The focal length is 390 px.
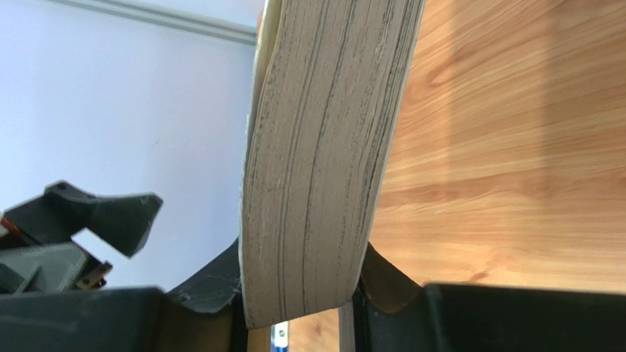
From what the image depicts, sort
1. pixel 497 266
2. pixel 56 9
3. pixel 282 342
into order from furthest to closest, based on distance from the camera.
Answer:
pixel 56 9, pixel 282 342, pixel 497 266

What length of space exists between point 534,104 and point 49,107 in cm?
83.2

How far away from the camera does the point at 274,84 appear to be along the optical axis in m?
0.07

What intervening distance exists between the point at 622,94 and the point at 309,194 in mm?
196

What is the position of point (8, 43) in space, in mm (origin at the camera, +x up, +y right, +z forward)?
(252, -579, 735)

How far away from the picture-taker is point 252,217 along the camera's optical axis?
7.5 cm

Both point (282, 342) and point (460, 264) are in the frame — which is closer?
point (460, 264)

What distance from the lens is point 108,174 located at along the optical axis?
780 mm

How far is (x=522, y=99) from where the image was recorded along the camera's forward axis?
0.24 meters

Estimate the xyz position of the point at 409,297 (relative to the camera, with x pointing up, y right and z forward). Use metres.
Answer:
(-0.024, 0.019, 0.077)

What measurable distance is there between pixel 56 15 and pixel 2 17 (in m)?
0.09

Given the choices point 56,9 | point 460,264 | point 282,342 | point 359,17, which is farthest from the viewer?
point 56,9

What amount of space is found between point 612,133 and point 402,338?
20.7 centimetres

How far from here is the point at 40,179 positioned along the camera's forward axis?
2.403 ft

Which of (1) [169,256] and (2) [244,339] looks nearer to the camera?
(2) [244,339]

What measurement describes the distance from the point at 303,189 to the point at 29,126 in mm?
856

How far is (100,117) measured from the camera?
0.79m

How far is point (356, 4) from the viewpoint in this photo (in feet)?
0.23

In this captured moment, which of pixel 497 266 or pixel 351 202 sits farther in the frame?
pixel 497 266

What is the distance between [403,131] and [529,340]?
33.2 cm

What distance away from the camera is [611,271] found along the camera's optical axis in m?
0.19

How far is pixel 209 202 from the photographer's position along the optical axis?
0.85 m

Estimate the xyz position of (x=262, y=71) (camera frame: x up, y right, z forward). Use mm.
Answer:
(18, -9, 69)
